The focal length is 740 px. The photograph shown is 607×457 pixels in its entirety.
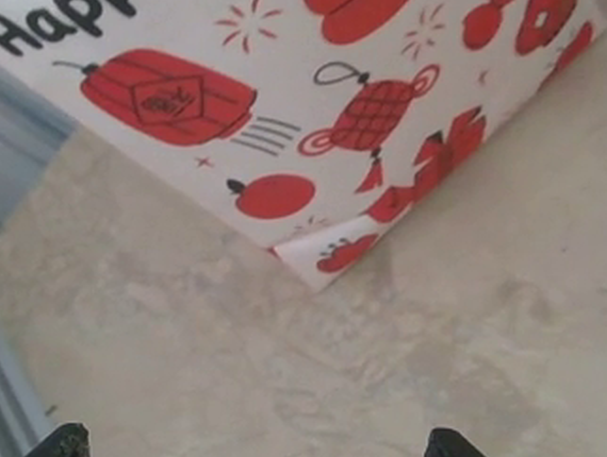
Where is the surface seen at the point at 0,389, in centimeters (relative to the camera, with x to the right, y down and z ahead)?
(-22.5, 12.0, 53.8)

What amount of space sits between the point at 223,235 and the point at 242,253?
23 mm

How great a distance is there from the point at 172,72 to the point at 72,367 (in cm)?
32.1

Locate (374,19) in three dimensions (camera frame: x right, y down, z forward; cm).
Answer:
(2.4, -7.2, 25.6)

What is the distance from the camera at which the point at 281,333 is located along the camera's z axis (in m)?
0.42

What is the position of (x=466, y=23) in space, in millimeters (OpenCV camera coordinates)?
(63, -79, 290)

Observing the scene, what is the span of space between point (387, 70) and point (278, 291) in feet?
0.62

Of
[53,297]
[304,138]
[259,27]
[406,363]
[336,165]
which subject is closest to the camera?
[259,27]

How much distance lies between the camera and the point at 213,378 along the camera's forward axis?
0.43 meters

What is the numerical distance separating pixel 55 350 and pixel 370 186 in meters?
0.29

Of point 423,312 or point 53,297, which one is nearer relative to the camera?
point 423,312

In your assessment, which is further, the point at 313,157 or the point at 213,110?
the point at 313,157

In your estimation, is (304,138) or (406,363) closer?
(304,138)

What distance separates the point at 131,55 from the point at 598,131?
24.2cm

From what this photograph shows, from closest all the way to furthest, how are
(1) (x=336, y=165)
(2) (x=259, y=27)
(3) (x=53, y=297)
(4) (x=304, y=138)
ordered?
(2) (x=259, y=27)
(4) (x=304, y=138)
(1) (x=336, y=165)
(3) (x=53, y=297)

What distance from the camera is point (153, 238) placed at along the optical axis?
1.663 feet

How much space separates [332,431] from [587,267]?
14.7 cm

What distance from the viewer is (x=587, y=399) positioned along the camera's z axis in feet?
1.07

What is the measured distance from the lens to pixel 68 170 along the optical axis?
1.947 ft

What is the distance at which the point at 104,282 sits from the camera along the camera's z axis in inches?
20.41

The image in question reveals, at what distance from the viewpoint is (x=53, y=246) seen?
0.56 metres

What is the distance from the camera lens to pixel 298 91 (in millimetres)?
264

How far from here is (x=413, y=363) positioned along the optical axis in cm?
37.3
